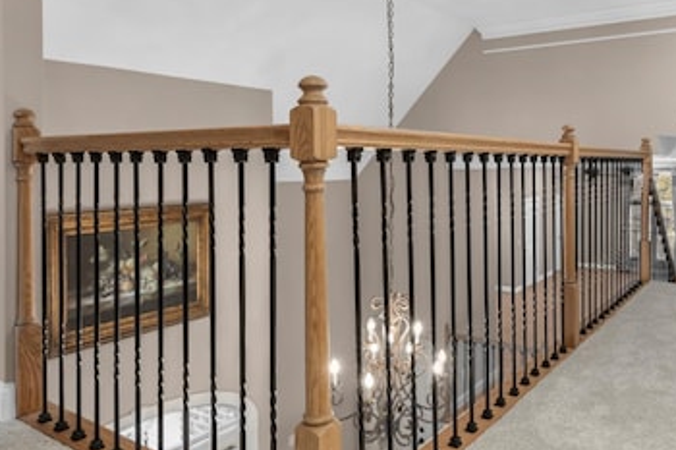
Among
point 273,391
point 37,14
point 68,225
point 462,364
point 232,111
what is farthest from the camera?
point 462,364

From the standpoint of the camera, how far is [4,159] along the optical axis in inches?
97.2

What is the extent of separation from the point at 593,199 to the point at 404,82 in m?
3.60

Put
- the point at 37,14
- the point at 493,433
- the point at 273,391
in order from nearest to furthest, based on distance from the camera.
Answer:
the point at 273,391 → the point at 493,433 → the point at 37,14

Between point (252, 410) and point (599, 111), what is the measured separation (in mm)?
4482

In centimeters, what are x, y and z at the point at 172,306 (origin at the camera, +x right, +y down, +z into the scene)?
(-128, 63, 525)

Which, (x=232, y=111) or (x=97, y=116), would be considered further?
(x=232, y=111)

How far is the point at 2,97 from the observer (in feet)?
8.04

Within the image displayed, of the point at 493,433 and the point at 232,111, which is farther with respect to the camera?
the point at 232,111

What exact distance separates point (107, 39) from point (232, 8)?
0.96m

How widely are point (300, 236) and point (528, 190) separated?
3.24m

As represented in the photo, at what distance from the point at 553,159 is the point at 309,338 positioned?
1740mm

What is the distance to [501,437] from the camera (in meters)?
2.10

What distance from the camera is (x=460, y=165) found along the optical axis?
23.8 ft

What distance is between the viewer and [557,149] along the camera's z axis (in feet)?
9.00

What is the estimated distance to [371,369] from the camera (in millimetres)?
3943

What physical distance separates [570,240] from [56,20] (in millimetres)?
3571

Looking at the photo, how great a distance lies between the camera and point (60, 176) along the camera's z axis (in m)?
2.20

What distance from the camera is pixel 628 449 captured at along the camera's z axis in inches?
78.2

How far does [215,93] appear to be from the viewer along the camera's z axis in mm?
5409

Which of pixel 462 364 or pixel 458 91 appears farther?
pixel 462 364

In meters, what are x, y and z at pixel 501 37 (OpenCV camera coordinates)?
(1.86, -2.13, 6.64)

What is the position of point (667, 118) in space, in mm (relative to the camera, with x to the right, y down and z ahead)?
(3243, -1038, 5597)
